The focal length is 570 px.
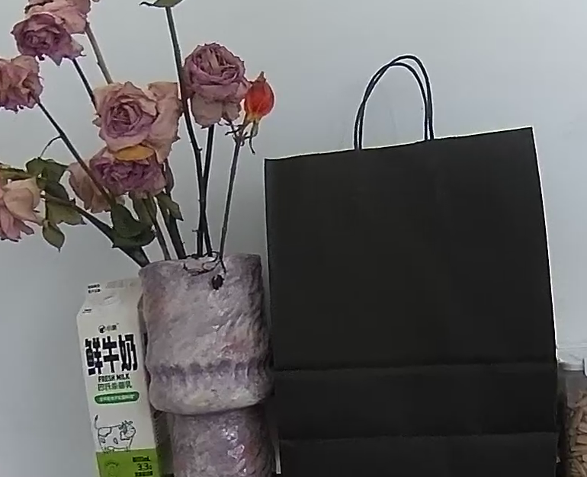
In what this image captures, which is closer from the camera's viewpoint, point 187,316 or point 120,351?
point 187,316

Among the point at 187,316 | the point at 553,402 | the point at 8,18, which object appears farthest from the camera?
the point at 8,18

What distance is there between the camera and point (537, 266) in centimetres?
44.2

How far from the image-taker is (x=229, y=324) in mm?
527

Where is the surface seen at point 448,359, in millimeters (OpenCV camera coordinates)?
(134, 100, 468)

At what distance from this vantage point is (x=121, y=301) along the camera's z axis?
0.586 meters

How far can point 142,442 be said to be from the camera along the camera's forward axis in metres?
0.561

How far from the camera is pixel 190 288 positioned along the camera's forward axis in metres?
0.524

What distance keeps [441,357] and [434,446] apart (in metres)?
0.078

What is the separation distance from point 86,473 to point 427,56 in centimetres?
67.8

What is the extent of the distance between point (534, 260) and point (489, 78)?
0.780 feet

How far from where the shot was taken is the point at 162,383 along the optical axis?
1.739ft

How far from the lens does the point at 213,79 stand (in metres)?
0.465

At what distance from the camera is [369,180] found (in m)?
0.514

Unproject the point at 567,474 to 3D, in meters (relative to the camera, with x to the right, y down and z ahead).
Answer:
(0.251, 0.200, 0.437)

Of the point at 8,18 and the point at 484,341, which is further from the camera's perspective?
the point at 8,18

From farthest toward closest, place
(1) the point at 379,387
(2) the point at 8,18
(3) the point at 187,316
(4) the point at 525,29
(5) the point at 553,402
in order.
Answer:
(2) the point at 8,18 > (4) the point at 525,29 > (3) the point at 187,316 > (1) the point at 379,387 > (5) the point at 553,402

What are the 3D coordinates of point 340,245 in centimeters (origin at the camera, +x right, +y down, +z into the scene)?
(4.2, 0.6, 51.1)

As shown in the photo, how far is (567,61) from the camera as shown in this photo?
558 millimetres

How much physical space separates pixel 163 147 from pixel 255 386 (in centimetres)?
23.9

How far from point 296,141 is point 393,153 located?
15.0 centimetres

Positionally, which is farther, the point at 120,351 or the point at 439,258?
the point at 120,351

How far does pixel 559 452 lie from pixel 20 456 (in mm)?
718
